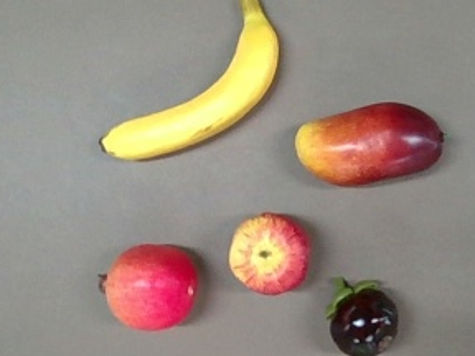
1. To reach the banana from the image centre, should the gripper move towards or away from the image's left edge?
towards
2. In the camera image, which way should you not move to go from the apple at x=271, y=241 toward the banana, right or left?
right
